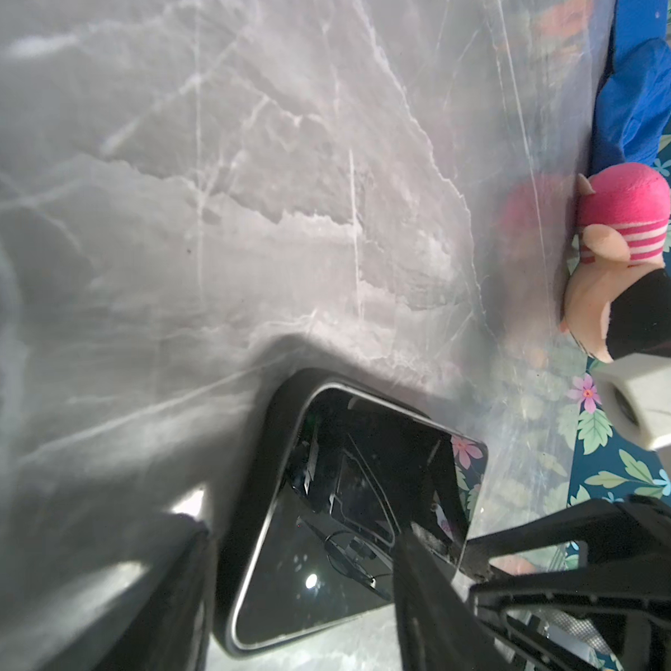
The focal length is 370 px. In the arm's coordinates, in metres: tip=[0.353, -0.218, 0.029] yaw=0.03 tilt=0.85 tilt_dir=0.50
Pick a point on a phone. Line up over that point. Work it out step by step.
Phone: at (374, 473)
Going straight down, the gripper lands at: (277, 537)
Gap right in the picture ≈ 0.041 m
Gap up in the picture ≈ 0.004 m
Picture right, in the arm's axes = (cos(yaw), sin(yaw)) = (cos(0.03), sin(0.03)) = (1.000, 0.030)
Picture up, in the arm's axes = (-sin(yaw), cos(yaw)) = (-0.030, 1.000)
Move = gap right × picture right + gap up × picture up = 0.041 × (1.000, 0.030) + 0.004 × (-0.030, 1.000) = (0.041, 0.005) m
Goal = tip + move = (0.353, -0.218) + (0.041, 0.005) = (0.394, -0.213) m
Distance to move = √(0.041² + 0.005²) = 0.041 m
Lined up before moving (within 0.02 m)? 0.041 ≥ 0.02, so no
